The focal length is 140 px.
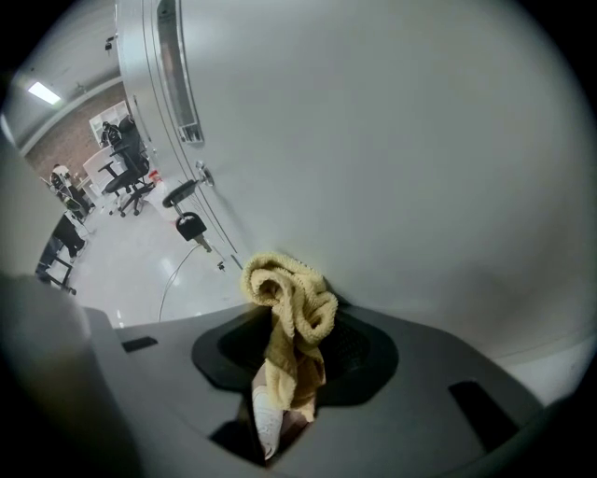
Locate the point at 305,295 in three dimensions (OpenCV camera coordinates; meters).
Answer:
(0.006, 0.039, 0.086)

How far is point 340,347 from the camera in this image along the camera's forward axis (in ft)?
0.253

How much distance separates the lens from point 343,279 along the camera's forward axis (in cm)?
6.3

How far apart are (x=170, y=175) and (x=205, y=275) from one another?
2.192 ft

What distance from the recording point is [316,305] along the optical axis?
8.5 cm

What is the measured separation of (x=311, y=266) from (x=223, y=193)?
0.076m

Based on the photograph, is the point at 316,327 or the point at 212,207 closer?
the point at 316,327

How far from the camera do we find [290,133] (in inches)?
1.26

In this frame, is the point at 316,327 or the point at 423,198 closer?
the point at 423,198

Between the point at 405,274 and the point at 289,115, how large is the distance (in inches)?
2.24

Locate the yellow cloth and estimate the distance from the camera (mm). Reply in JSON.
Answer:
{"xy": [289, 307], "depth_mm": 80}

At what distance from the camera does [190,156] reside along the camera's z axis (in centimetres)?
8.2

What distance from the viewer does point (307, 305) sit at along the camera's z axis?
0.277 feet

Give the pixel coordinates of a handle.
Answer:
(177,70)

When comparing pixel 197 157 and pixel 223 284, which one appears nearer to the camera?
pixel 197 157

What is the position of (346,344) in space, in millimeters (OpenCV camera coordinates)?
(31, 69, 72)

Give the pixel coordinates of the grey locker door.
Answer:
(421, 140)

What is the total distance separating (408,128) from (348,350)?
10.7cm

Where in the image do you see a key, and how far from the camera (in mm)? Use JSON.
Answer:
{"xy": [189, 226], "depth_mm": 98}

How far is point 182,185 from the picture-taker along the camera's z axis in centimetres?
7.3

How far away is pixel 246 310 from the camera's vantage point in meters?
0.086
